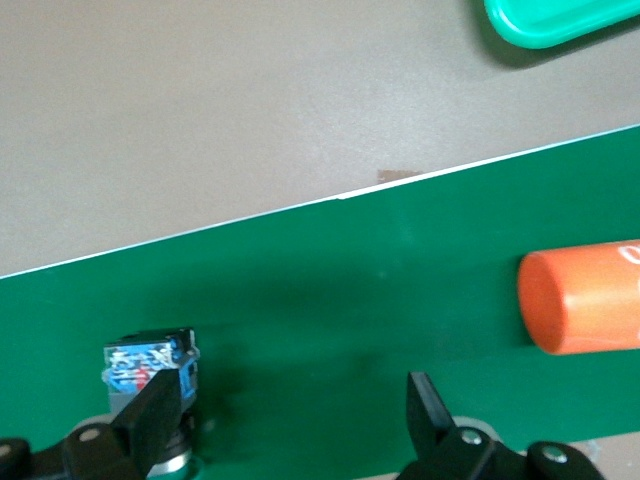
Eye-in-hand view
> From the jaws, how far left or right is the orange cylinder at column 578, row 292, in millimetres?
117 millimeters to the right
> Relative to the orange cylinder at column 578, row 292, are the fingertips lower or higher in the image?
lower
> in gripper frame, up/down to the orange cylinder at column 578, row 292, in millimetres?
39 millimeters up
